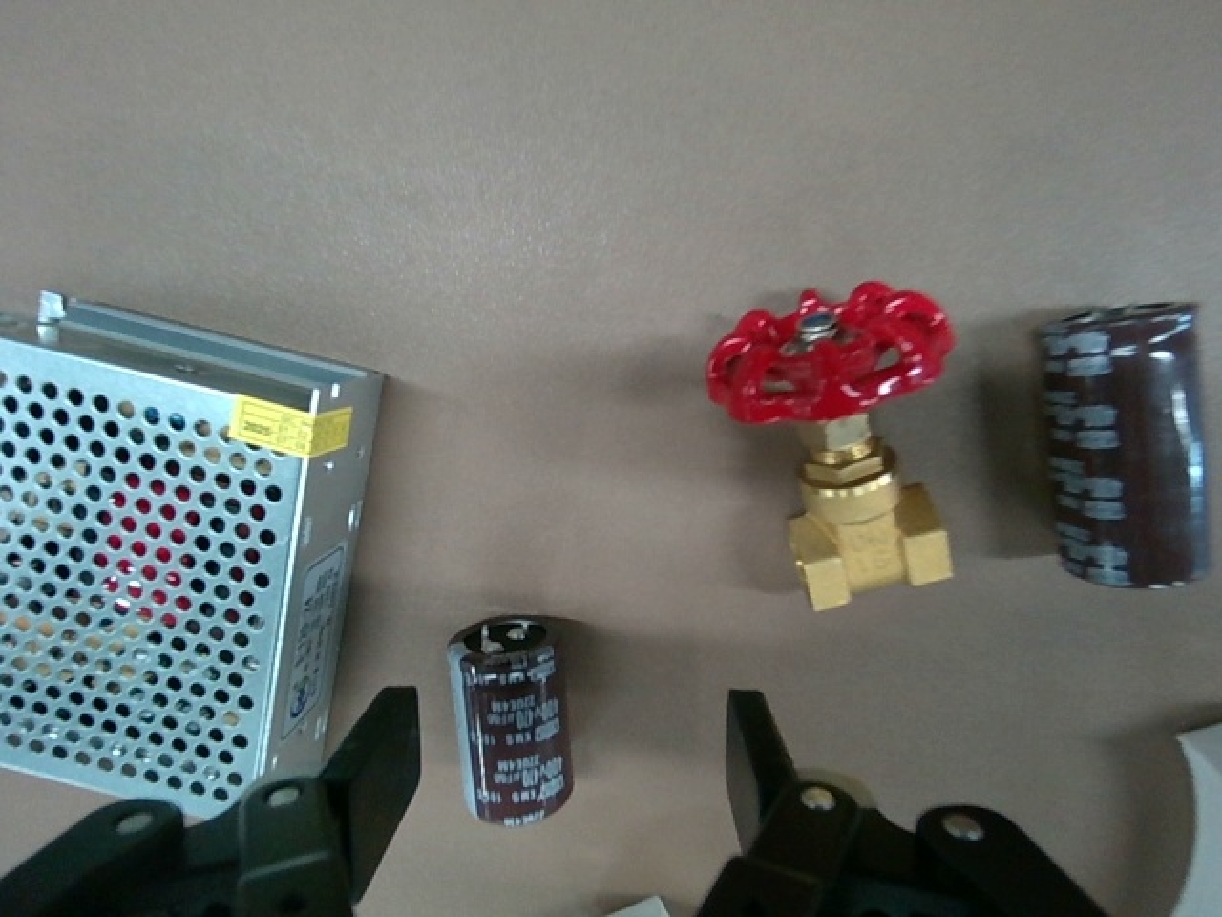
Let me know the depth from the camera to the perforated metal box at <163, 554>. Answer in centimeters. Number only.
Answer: 17.5
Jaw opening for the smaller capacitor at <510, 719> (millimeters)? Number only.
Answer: 28
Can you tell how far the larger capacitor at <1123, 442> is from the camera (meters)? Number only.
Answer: 0.164
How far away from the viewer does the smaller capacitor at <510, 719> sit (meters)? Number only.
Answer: 0.185
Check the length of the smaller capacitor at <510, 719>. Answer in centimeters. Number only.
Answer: 5.3
